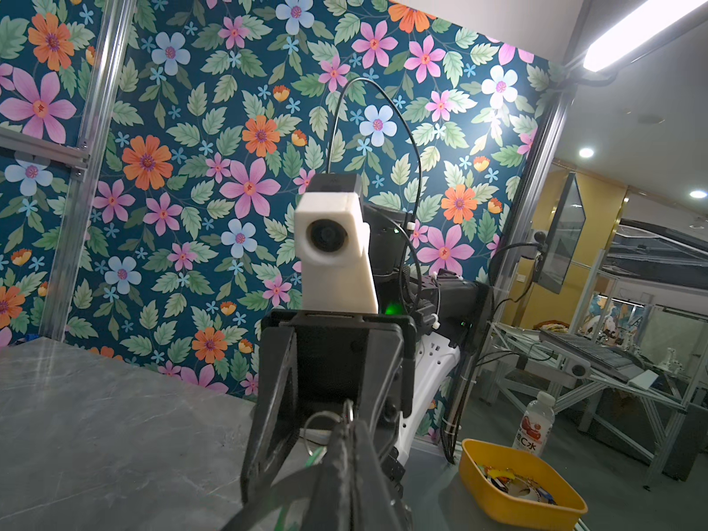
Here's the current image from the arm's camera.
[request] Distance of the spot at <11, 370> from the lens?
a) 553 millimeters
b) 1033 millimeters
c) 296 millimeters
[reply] a
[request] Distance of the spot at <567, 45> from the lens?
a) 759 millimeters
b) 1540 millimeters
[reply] a
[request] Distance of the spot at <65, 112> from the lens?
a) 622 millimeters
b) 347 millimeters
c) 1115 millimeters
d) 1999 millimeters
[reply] a
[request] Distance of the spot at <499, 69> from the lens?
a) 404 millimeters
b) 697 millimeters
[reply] b
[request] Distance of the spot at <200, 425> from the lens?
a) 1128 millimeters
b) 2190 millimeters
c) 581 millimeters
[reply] c
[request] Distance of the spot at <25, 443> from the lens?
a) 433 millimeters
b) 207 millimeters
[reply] a
